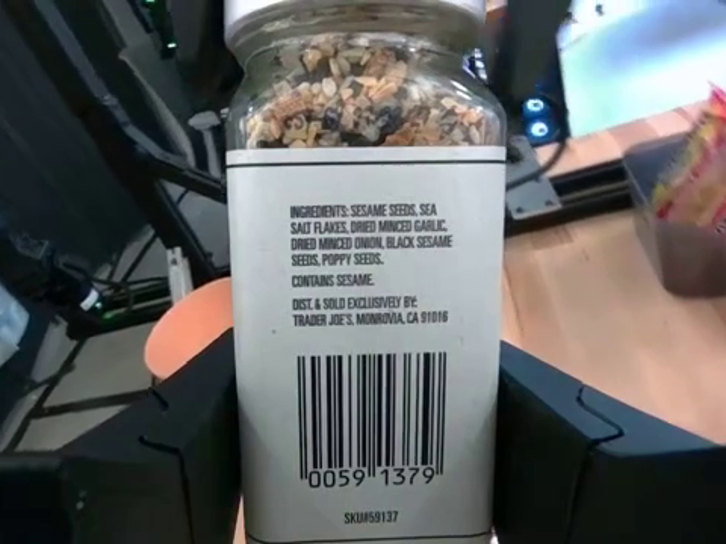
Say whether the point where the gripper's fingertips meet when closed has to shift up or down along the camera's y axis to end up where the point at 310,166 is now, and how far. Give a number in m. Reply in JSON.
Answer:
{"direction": "up", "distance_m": 0.033}

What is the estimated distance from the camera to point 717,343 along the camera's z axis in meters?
0.394

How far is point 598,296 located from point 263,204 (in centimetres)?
45.7

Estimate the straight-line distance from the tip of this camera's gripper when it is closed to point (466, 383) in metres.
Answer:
0.037

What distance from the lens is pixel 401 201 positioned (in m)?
0.072

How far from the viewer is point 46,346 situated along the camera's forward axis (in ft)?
8.381

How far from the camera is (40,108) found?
251.3 centimetres

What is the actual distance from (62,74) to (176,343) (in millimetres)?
309

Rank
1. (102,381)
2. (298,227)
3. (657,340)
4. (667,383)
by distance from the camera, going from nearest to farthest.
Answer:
(298,227) → (667,383) → (657,340) → (102,381)

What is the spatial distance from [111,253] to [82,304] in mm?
2660

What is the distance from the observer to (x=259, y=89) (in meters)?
0.072

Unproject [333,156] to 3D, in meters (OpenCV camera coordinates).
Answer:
(-0.004, -0.017, 0.071)

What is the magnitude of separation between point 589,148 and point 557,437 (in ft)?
2.185

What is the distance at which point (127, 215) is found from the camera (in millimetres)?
3163

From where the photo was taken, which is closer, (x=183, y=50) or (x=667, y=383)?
(x=183, y=50)

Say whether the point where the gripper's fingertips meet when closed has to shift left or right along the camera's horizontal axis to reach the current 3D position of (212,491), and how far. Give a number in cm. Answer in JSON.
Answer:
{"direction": "left", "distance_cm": 2.2}

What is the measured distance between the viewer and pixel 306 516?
0.250 ft

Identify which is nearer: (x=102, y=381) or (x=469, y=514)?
(x=469, y=514)

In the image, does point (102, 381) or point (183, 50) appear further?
point (102, 381)

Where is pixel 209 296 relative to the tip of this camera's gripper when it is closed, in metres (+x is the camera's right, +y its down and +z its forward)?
(-0.181, 0.012, 0.456)

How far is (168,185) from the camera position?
0.571 metres

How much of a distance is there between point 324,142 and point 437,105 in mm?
18

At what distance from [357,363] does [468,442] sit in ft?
0.070

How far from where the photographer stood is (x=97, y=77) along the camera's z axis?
492 millimetres

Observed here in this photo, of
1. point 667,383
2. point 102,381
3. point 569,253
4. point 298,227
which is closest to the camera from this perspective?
point 298,227

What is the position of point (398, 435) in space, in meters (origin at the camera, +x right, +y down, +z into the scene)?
(0.005, 0.025, 0.076)

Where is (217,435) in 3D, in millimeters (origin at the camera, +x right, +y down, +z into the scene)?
(-22, 24, 71)
